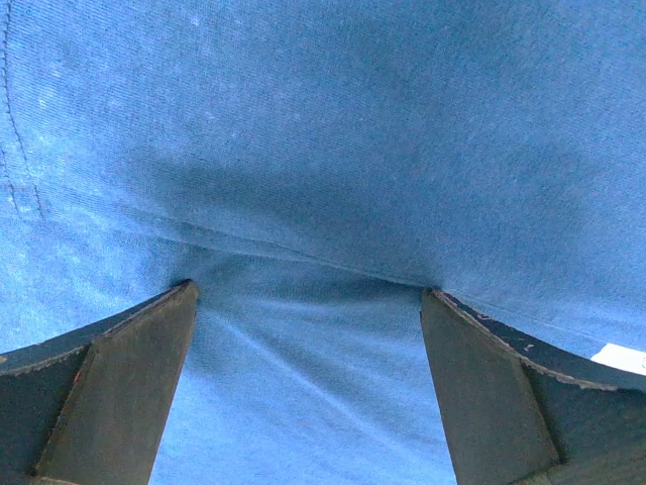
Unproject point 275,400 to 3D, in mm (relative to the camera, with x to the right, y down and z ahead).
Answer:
(-22, 74, 187)

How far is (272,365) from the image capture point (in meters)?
0.173

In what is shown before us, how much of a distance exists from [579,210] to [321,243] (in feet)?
0.286

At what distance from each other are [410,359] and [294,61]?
12.6 centimetres

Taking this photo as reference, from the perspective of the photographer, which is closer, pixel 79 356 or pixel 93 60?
pixel 79 356

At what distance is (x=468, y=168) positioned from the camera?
4.84 inches

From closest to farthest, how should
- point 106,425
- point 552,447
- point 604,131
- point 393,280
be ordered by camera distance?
1. point 552,447
2. point 106,425
3. point 604,131
4. point 393,280

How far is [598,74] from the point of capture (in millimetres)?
108

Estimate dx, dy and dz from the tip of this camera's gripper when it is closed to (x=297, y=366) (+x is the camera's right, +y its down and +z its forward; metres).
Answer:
(-0.005, 0.035, 0.024)

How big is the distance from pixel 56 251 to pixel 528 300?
17.7 cm

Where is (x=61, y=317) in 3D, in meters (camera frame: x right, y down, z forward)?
(-0.106, 0.030, 0.159)

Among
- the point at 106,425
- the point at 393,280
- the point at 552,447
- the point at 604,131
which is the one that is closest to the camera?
the point at 552,447

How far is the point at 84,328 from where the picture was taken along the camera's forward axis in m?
0.097

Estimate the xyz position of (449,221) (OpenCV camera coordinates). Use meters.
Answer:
(0.043, -0.008, 0.133)

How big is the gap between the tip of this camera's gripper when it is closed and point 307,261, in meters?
0.014

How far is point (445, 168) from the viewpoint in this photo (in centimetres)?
12.3

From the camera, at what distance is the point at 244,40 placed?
104 mm

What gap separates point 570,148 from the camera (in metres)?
0.119

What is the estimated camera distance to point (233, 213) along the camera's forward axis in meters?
0.133

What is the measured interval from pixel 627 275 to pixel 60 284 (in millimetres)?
214

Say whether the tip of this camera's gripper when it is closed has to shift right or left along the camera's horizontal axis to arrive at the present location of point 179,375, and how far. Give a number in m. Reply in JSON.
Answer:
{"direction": "left", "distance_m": 0.043}

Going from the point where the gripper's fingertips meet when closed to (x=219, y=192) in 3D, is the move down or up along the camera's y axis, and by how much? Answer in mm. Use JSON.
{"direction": "up", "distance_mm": 35}

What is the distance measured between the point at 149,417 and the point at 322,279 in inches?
2.79

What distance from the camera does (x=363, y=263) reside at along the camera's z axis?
0.143 m

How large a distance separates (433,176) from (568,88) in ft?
0.142

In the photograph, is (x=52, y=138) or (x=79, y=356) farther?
(x=52, y=138)

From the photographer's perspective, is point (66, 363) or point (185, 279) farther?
point (185, 279)
